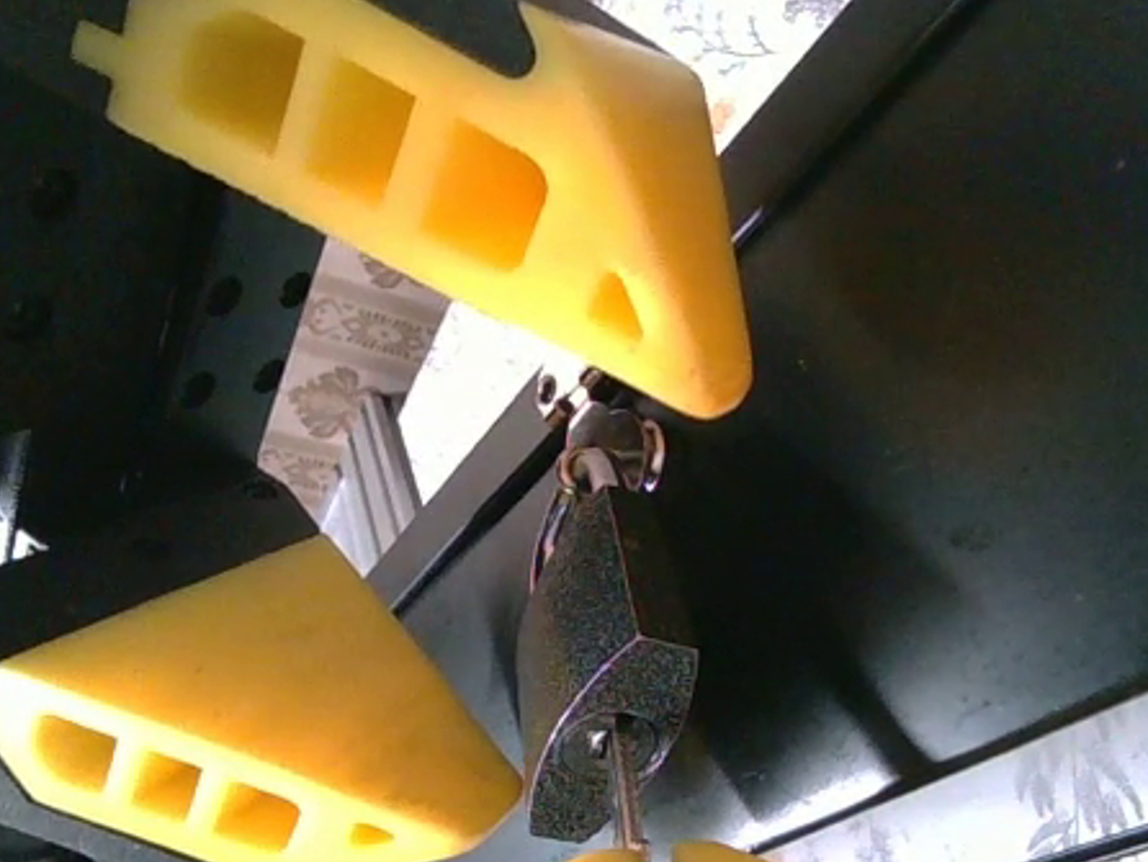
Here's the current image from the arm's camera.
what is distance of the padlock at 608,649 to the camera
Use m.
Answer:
0.102 metres
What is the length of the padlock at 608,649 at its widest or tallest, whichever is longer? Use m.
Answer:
0.039 metres
